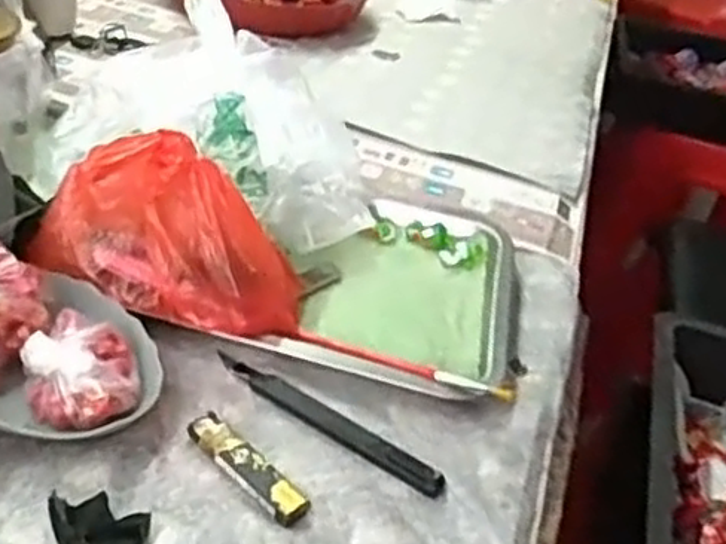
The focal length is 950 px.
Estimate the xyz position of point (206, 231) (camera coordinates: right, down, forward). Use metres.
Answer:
(-0.095, -0.025, 0.563)

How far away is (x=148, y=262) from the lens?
0.571 meters

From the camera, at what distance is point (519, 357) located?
2.131 feet

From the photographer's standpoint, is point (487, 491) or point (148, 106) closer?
point (487, 491)

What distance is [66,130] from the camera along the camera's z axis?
67.5 cm

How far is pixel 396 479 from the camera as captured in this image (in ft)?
1.763

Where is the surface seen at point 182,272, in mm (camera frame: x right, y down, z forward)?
(-109, 0, 563)

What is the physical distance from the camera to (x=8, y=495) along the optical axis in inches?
18.73

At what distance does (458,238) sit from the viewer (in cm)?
72.8

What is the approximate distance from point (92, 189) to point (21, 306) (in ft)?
0.302

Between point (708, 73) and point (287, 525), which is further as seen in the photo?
point (708, 73)

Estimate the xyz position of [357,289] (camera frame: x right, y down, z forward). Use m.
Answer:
(-0.006, 0.011, 0.677)

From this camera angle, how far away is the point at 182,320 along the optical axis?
0.575 metres

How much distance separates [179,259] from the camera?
56.0cm

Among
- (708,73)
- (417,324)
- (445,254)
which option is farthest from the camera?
(708,73)

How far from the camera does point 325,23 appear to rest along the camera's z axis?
1.035 m

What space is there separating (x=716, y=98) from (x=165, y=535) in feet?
4.414

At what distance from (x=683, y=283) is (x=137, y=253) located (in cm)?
80.8

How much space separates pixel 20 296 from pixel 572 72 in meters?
0.733

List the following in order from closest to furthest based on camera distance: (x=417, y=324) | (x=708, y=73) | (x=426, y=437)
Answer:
(x=426, y=437)
(x=417, y=324)
(x=708, y=73)

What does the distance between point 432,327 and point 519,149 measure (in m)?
0.321

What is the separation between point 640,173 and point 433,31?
2.217 feet

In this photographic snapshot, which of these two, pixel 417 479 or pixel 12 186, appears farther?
pixel 12 186
